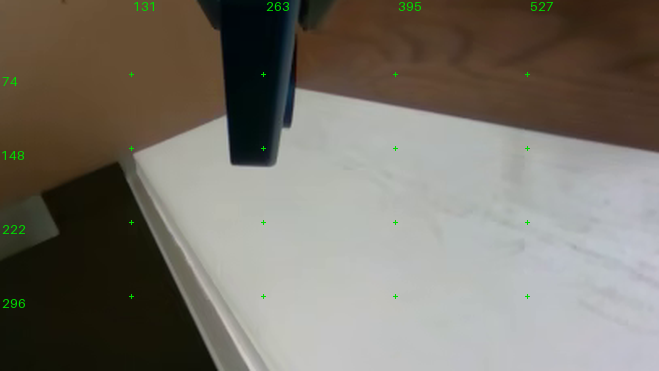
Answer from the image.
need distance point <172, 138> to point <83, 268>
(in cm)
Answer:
29.5
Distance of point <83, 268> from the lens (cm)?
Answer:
90.3
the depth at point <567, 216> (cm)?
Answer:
40.8
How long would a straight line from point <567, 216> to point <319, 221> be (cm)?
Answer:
20.7
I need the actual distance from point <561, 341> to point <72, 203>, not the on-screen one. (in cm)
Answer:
90.4
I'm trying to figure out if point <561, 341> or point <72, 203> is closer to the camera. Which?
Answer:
point <561, 341>
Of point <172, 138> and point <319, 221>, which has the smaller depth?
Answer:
point <319, 221>
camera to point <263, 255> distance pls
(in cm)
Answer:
47.5
